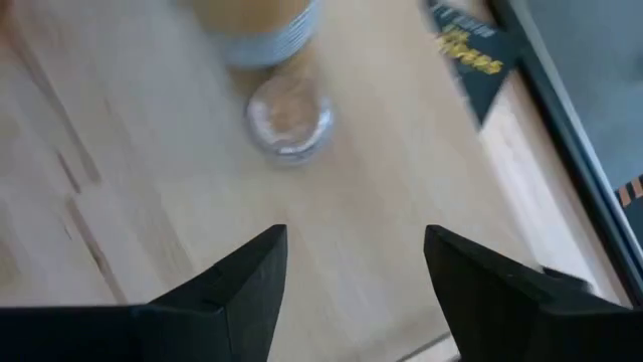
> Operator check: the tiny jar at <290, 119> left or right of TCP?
left
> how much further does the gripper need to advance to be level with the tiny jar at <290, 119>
9.9 cm
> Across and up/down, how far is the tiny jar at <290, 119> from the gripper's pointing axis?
left by 3.3 cm, up by 2.3 cm
